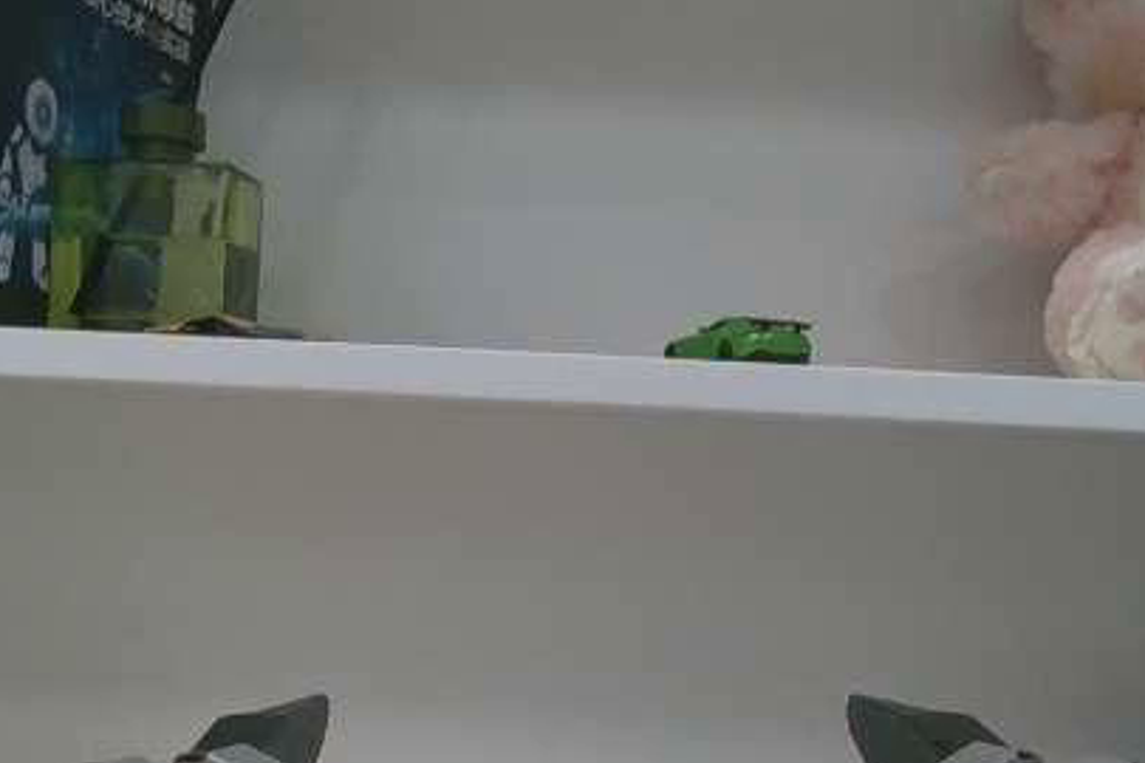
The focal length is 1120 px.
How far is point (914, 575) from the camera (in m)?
0.641
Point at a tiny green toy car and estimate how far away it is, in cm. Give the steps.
Position in the image: (744, 334)
Edge pixels: (683, 336), (810, 341)
Apparent size = √((810 - 683)² + (341 - 336)²) = 127 px
True size ≈ 5.8 cm
Depth = focal length · true size / apparent size = 1120 · 5.8 / 127 = 51.1 cm
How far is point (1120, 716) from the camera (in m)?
0.639
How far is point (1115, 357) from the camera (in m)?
0.443
